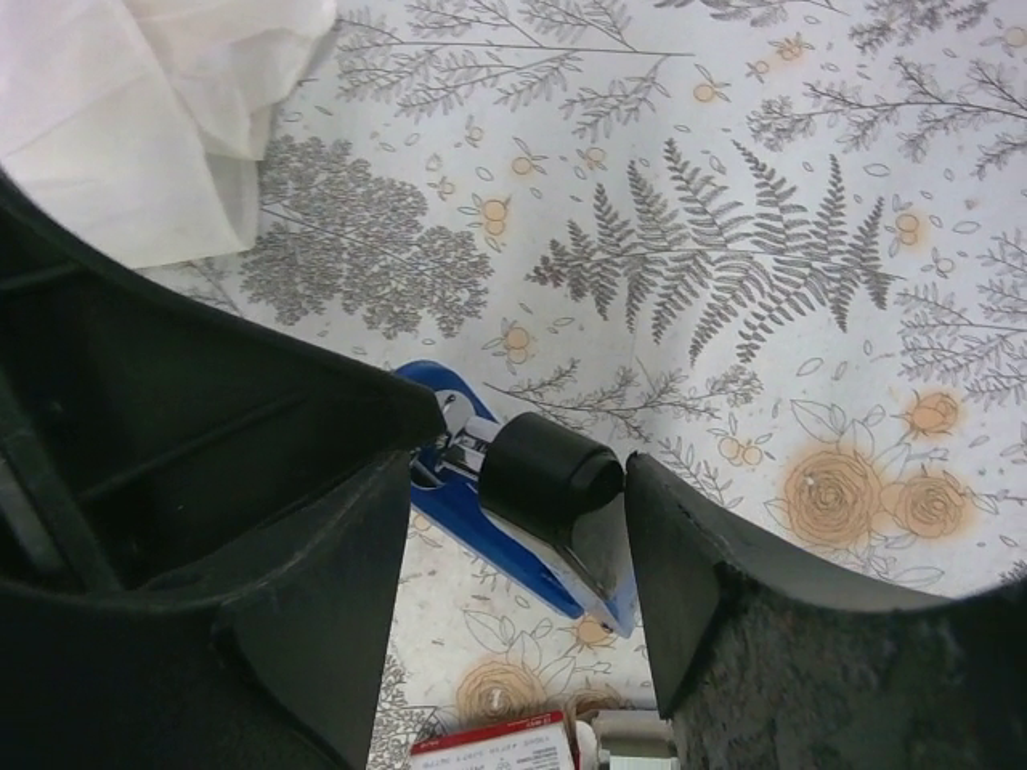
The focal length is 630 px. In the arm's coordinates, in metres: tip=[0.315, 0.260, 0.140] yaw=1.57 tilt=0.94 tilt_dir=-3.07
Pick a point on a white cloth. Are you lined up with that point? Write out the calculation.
White cloth: at (137, 103)
Where the gripper would land if lowered straight down: (516, 470)
Gap right in the image ≈ -0.175 m
Gap up in the image ≈ 0.152 m
Image right, in the arm's axes = (cos(yaw), sin(yaw)) = (cos(1.57), sin(1.57)) = (0.001, 1.000)
Image up, in the arm's axes = (-sin(yaw), cos(yaw)) = (-1.000, 0.001)
Move = gap right × image right + gap up × image up = -0.175 × (0.001, 1.000) + 0.152 × (-1.000, 0.001) = (-0.152, -0.175) m
Goal = tip + move = (0.315, 0.260) + (-0.152, -0.175) = (0.163, 0.085) m
Length of the move = √((-0.152)² + (-0.175)²) = 0.232 m
Lined up (within 0.02 m)? 0.232 ≥ 0.02, so no
